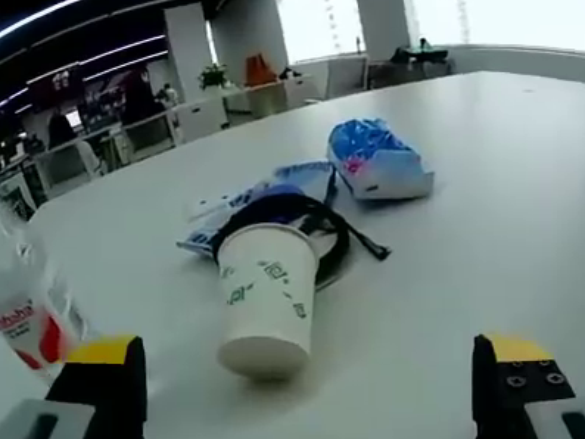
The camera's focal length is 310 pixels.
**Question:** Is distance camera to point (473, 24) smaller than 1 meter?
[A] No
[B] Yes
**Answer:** [A] No

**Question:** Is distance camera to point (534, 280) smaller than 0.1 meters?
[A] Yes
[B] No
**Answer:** [B] No

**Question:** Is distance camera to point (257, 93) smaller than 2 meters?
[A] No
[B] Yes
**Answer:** [A] No

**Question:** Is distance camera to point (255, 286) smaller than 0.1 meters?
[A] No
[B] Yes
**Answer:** [A] No

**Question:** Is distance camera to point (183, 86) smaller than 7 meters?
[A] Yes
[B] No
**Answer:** [A] Yes

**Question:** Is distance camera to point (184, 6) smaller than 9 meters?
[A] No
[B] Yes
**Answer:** [B] Yes

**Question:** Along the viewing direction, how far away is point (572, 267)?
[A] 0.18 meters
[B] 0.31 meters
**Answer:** [A] 0.18 meters

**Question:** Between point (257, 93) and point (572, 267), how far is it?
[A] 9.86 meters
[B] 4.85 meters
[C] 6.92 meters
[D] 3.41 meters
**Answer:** [D] 3.41 meters

